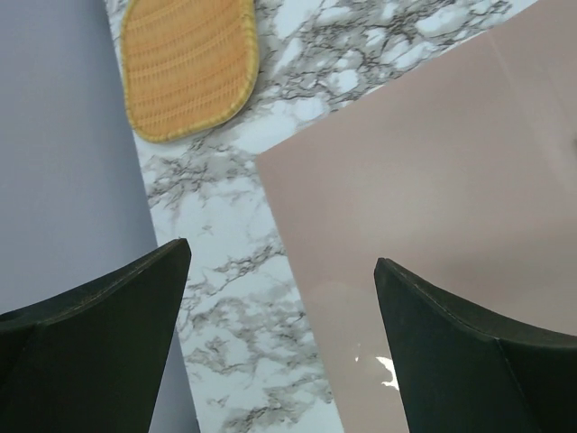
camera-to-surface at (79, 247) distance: 0.407m
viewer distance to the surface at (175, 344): 0.448m
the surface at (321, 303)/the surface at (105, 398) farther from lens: The surface at (321, 303)
